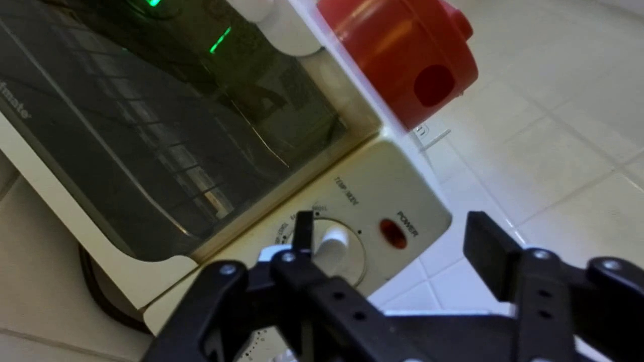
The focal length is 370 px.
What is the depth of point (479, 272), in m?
0.15
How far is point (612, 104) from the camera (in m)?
0.41
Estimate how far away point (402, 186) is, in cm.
16.9
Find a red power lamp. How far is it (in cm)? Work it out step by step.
Pixel: (393, 234)
Edges: (382, 219), (404, 248)
Size in the image = √((404 − 382)² + (248 − 219)²) = 36 px
Physical size ≈ 1.7 cm
Distance = focal length × physical size ÷ size in the image = 370 × 1.7 ÷ 36 = 17.5 cm
